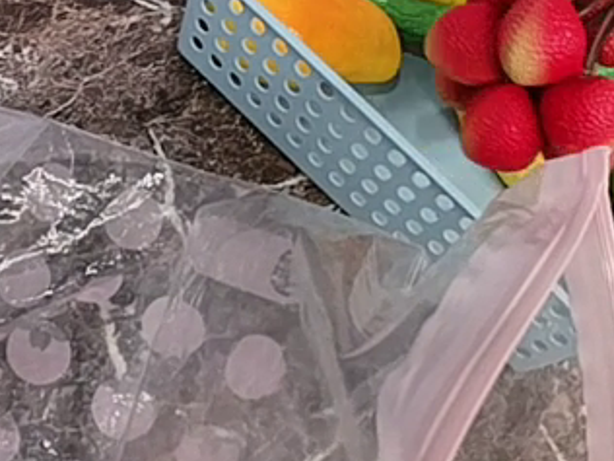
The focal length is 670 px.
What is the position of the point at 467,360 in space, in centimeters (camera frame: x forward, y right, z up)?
(10.1, 2.5, -2.1)

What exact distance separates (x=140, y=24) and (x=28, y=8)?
0.067 m

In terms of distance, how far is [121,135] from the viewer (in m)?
0.333

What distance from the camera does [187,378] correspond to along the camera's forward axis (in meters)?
0.291

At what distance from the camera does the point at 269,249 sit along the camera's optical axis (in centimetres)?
32.4

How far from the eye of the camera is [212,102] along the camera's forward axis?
14.15 inches

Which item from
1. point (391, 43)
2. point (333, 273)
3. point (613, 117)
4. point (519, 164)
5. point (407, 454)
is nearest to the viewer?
point (407, 454)

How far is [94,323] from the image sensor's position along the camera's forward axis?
288 millimetres

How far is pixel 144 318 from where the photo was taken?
29.6 centimetres

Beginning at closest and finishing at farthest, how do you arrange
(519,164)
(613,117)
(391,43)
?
(613,117) < (519,164) < (391,43)

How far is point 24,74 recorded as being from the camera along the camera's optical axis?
0.326 m

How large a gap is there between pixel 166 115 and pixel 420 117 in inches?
6.11

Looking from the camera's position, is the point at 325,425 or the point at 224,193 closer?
the point at 325,425

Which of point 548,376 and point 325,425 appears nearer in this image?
point 325,425

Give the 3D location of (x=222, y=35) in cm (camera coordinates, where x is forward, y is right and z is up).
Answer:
(31.9, -4.3, 9.5)

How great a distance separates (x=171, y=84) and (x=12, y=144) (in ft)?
0.308

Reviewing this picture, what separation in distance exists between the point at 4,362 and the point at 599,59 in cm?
29.0

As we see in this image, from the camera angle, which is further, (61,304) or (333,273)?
(333,273)

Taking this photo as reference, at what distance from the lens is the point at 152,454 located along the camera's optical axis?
0.272 m

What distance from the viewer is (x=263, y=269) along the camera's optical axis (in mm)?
319

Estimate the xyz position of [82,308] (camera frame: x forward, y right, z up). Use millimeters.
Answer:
(289, -101, -35)

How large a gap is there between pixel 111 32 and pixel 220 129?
86 mm

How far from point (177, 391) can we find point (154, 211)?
0.288 ft
